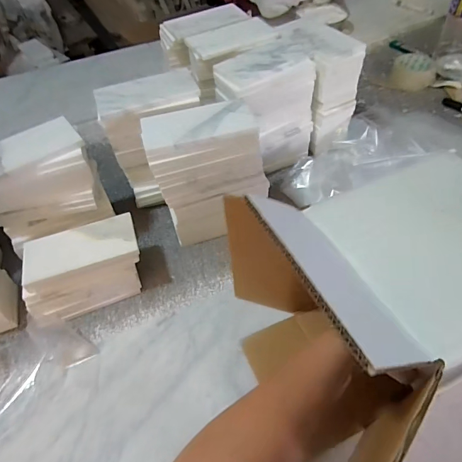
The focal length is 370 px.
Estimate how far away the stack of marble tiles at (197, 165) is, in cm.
56.6
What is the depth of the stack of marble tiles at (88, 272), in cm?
52.7
